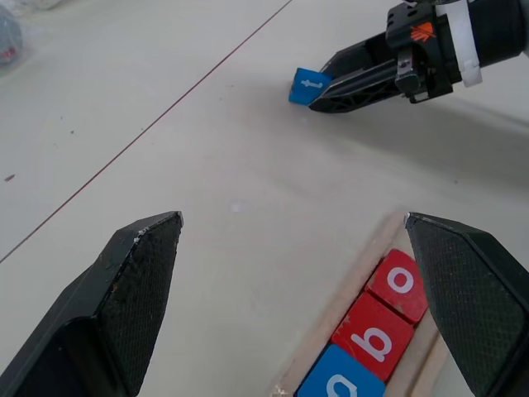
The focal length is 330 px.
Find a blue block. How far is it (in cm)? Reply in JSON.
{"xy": [309, 84], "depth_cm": 24.8}
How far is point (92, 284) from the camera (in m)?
0.06
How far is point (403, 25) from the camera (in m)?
0.19
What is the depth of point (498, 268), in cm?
6.5
